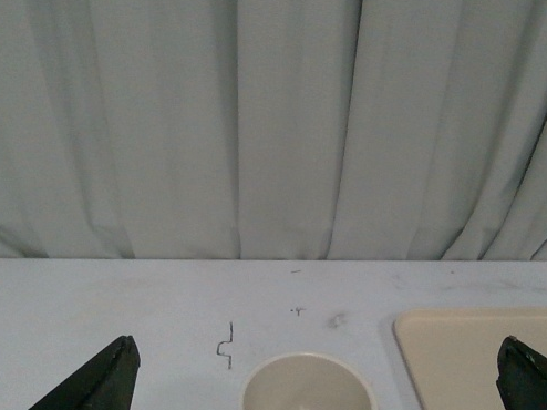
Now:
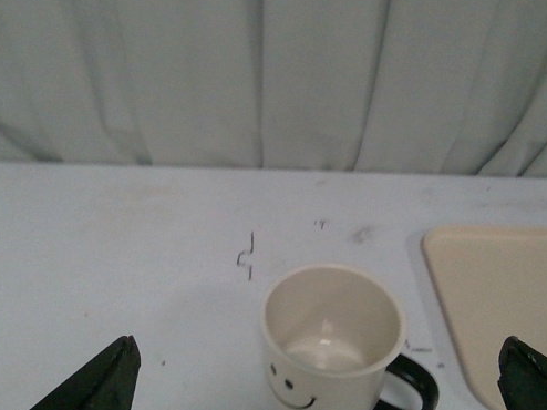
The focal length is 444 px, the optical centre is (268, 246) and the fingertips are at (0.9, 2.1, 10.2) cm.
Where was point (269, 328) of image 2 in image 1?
out of view
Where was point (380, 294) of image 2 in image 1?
[353, 379]
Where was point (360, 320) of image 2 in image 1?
[335, 406]
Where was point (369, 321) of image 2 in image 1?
[343, 407]
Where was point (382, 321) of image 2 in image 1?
[355, 407]
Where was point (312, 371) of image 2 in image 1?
out of view
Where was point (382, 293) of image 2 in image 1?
[355, 378]
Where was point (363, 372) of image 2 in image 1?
out of view
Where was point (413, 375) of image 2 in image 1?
out of view
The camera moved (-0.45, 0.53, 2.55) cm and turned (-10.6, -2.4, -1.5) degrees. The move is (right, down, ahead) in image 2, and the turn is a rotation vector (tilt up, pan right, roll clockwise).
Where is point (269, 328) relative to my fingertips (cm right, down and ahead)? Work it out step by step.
Match in image 1: out of view, so can't triangulate
Depth: about 29.9 cm
Right of the camera = (x - centre x) * depth / focal length = (269 - 268) * 29.9 / 444 = 0.1 cm
Down from the camera = (y - centre y) * depth / focal length = (328 - 246) * 29.9 / 444 = 5.5 cm
Offset = (right, down, depth) - fingertips = (0.1, 5.5, 29.9) - (0.9, 2.1, 10.2) = (-0.8, 3.4, 19.7) cm
Between the fingers? no
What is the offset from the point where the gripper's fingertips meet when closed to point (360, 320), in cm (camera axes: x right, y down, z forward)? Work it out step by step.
Match in image 1: (335, 406)
Lens distortion: small, but the point shifts too little to triangulate reliably
Depth: about 33.6 cm
Right of the camera = (x - centre x) * depth / focal length = (360 - 268) * 33.6 / 444 = 7.0 cm
Down from the camera = (y - centre y) * depth / focal length = (320 - 246) * 33.6 / 444 = 5.6 cm
Offset = (right, down, depth) - fingertips = (7.0, 5.6, 33.6) - (0.9, 2.1, 10.2) = (6.1, 3.5, 23.4) cm
Between the fingers? no
